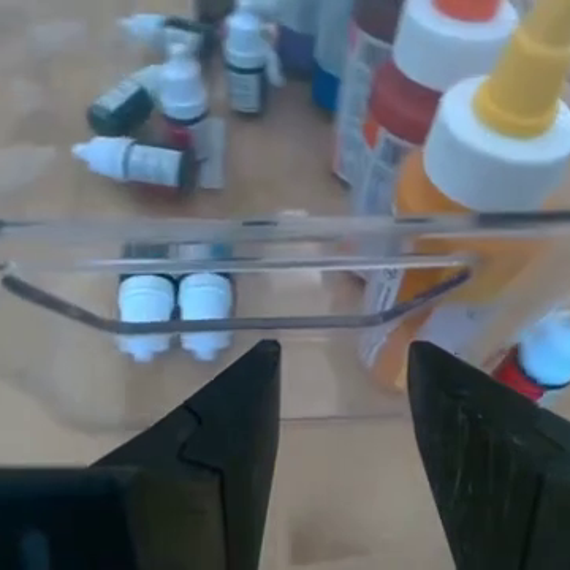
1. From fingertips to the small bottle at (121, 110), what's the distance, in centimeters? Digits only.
16.6
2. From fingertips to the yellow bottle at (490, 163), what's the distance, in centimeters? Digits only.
5.2
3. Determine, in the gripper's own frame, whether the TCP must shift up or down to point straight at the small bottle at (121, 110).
up
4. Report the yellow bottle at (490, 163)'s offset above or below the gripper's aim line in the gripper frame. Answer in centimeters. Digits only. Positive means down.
-4.2
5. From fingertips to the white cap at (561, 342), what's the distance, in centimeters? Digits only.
6.8
